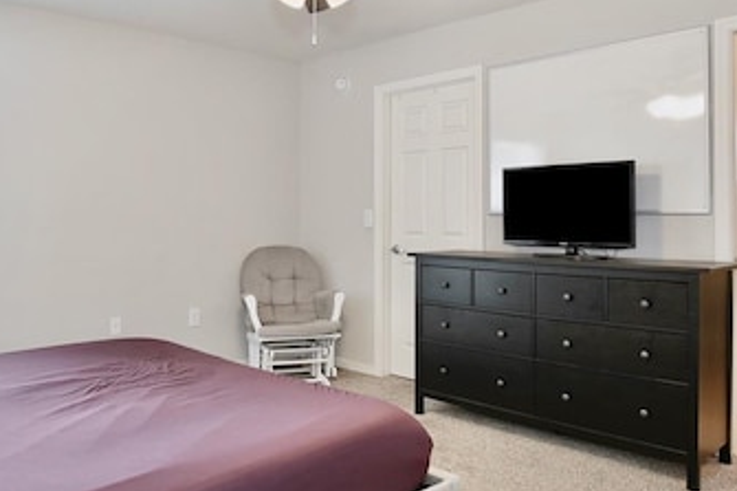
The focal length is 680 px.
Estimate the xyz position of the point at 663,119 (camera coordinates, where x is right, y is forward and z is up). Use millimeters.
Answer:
(1536, 3757, 674)

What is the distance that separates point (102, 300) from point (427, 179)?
93.4 inches

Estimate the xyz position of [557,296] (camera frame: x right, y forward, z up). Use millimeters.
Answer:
(938, 3600, -246)

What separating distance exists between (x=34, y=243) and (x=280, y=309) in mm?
1811

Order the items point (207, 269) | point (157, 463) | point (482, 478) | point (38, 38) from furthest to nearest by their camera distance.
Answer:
point (207, 269), point (38, 38), point (482, 478), point (157, 463)

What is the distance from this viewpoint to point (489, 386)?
3.90m

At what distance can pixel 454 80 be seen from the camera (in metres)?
4.61

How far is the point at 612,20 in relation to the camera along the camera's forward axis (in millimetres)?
3898

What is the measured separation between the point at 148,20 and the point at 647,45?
118 inches

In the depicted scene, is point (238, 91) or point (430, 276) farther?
point (238, 91)

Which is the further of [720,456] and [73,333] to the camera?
[73,333]

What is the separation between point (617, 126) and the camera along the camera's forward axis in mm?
3926

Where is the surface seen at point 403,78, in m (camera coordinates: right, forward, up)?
(0.23, 4.83, 1.20)

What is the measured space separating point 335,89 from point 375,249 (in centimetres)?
131

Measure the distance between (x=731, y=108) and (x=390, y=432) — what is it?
2.53 metres

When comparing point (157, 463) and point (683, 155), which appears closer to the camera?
point (157, 463)

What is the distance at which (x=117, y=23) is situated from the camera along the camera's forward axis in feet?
14.1

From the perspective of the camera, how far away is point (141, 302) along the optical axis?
457 centimetres

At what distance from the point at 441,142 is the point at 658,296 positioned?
193 centimetres

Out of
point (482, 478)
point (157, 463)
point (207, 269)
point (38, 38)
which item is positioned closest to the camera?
point (157, 463)

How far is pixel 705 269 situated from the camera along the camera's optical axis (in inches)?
125

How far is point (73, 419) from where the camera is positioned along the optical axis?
6.64 ft

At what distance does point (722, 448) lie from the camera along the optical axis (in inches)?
139
